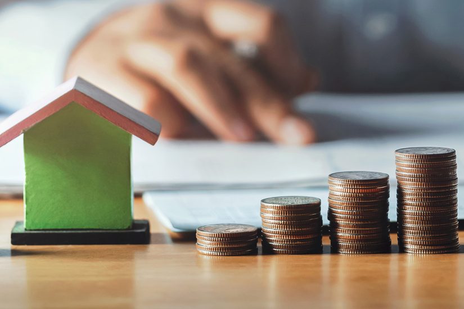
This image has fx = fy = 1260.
depth to the black base of house model = 46.1cm
the copper coin seen at (426,164) max extent = 2.2cm
length (the black base of house model) = 5.1cm
